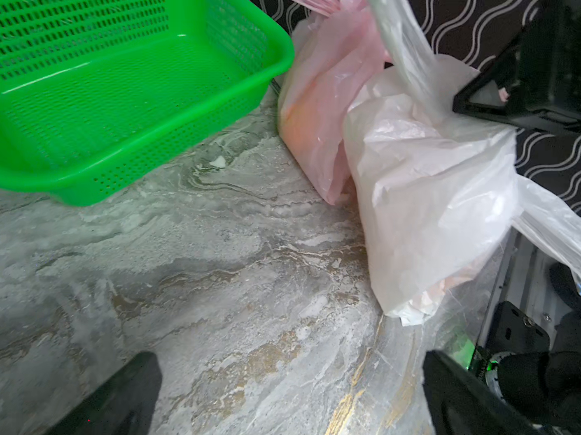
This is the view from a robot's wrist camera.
Depth-wise, how much farther is point (297, 326) than point (507, 102)? Reply in plain English.
Answer:
About 118 mm.
Does point (303, 117) or point (262, 337) sit farther from the camera? Reply in plain English.
Answer:
I'd go with point (303, 117).
Camera-to-point (352, 246) range? Reply in plain English.
Answer:
I'd say 369 mm.
Tell me how far it is between point (352, 246) and point (24, 45). Reply in plain English.
Answer:
478 mm
distance from camera to point (24, 45)? Reply in plain English.
Answer:
That's 345 mm.
